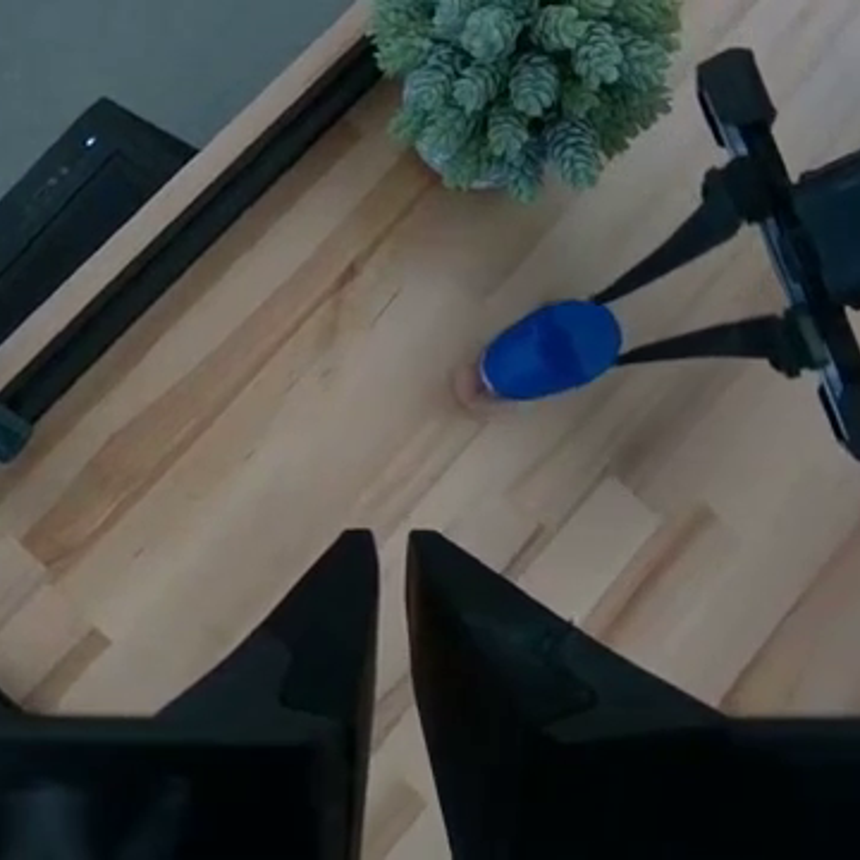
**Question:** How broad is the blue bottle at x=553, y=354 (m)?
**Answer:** 0.040 metres.

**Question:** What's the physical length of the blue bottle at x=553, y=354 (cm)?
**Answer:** 6.9 centimetres.

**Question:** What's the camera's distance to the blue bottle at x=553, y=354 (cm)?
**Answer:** 35.8 centimetres.

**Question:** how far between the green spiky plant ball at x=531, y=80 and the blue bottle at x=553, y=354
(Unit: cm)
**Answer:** 11.9 centimetres.

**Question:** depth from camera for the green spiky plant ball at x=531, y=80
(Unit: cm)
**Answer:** 32.8 centimetres.

